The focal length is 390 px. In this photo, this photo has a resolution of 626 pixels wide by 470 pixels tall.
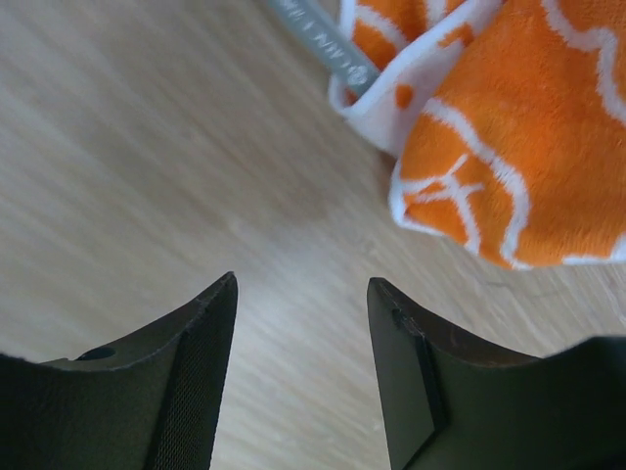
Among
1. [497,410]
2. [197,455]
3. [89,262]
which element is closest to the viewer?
[497,410]

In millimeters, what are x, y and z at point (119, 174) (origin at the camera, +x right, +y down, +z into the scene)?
(-79, -25, 155)

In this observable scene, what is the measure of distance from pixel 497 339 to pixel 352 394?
3.84 inches

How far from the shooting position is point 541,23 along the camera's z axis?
0.468 feet

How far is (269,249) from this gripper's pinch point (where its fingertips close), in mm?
39

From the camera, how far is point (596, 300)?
9.80 inches

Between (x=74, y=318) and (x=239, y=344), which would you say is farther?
(x=239, y=344)

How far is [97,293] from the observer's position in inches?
6.66

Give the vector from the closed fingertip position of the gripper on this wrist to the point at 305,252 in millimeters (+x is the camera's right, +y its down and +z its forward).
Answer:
(-1, -11, 38)

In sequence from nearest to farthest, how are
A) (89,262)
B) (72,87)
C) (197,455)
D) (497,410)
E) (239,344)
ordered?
(497,410)
(197,455)
(72,87)
(89,262)
(239,344)

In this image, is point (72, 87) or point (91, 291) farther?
point (91, 291)

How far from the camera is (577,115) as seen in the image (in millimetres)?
139

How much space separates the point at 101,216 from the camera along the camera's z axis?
0.159 metres

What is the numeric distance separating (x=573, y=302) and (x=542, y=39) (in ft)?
0.570

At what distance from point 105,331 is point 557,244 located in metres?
0.197

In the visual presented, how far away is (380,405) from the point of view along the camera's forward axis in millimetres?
235

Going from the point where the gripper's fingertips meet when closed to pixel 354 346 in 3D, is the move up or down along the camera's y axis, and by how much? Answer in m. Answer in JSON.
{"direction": "down", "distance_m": 0.042}

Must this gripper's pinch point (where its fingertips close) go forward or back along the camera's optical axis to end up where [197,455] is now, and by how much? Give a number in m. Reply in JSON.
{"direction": "back", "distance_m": 0.057}

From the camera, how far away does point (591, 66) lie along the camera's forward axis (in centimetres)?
13.2

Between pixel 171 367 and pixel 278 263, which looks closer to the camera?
pixel 171 367

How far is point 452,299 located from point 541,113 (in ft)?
0.363

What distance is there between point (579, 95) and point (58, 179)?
19.9 cm

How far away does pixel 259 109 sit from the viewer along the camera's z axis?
15.9cm

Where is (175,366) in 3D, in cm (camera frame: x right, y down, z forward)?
(-2.8, 2.6, 7.7)

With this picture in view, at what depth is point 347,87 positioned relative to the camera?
160mm

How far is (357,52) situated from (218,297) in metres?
0.109

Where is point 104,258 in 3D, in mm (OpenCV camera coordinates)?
(-91, 9, 165)
